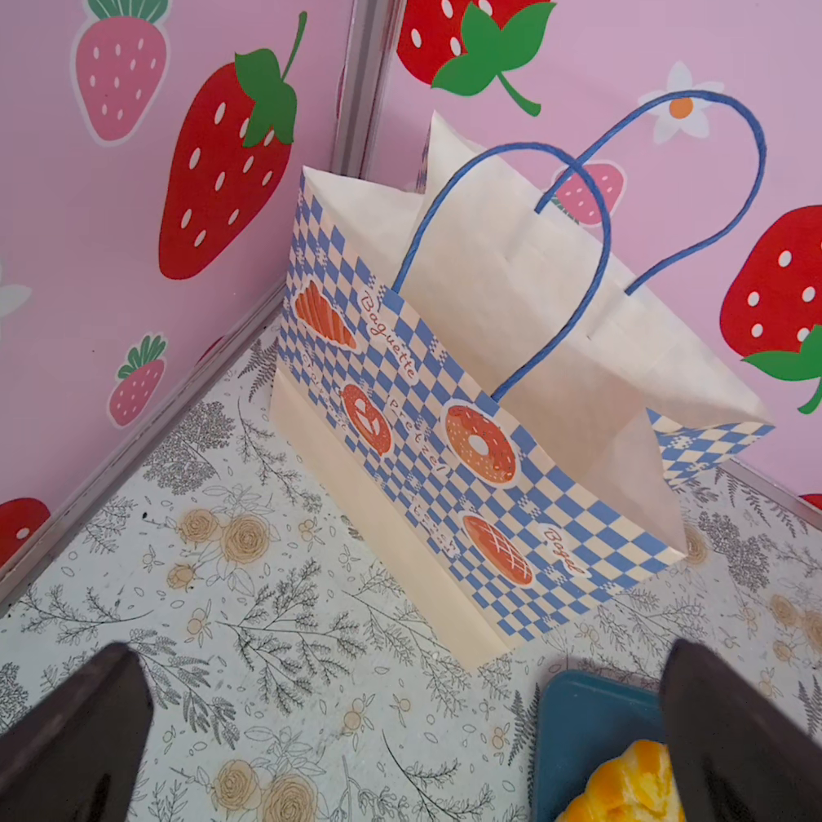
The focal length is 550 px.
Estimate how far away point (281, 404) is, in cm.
49.1
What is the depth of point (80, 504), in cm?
46.2
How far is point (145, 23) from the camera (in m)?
0.312
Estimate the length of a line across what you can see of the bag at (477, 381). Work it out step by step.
Actual size ≈ 33.8 cm
Opposite edges: (275, 385), (735, 376)
Size in the image = √((735 - 275)² + (385 - 376)²) = 460 px
